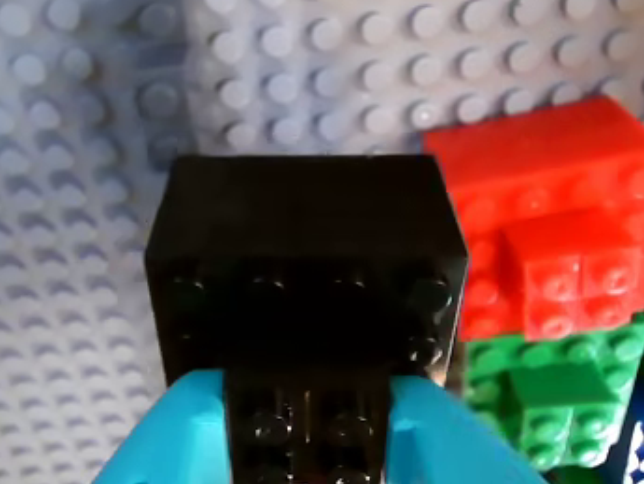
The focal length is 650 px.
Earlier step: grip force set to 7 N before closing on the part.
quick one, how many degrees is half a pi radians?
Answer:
90 degrees
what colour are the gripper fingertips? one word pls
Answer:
Blue
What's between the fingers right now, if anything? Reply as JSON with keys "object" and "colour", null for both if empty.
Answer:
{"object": "toy brick", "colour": "black"}
Based on this photo, what's the distance between the surface at (419, 90) and the surface at (618, 251)? Roughly is fine.
Answer:
I get 0.04 m.
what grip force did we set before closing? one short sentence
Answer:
The grip force was set to 7 N.
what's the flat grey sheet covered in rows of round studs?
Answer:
It's a baseplate for building toys.
